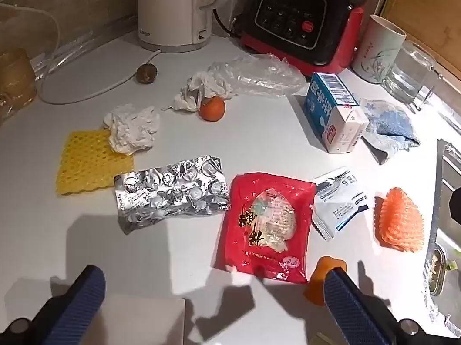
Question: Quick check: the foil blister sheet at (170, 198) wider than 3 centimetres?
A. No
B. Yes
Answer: B.

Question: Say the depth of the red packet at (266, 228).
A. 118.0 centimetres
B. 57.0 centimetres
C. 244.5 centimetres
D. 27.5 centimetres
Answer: D.

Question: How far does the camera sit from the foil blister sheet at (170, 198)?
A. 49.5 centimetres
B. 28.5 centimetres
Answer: B.

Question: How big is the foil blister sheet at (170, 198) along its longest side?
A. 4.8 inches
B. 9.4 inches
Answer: A.

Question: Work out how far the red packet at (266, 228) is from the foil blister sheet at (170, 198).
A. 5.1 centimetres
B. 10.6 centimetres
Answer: B.

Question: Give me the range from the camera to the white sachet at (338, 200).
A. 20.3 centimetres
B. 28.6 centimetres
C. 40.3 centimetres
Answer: B.

